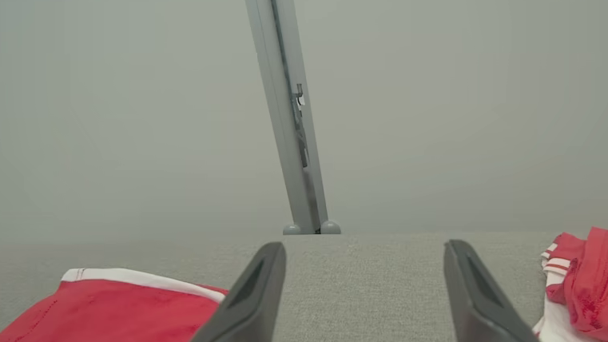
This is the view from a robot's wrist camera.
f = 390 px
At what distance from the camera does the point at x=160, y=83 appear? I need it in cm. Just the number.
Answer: 70.6
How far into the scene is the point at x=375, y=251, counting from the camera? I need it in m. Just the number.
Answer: 0.383
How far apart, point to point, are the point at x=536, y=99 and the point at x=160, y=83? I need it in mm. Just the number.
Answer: 603
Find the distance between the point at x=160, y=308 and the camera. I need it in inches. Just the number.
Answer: 11.4
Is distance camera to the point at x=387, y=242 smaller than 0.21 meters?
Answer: nope
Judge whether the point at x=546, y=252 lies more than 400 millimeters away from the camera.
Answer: nope
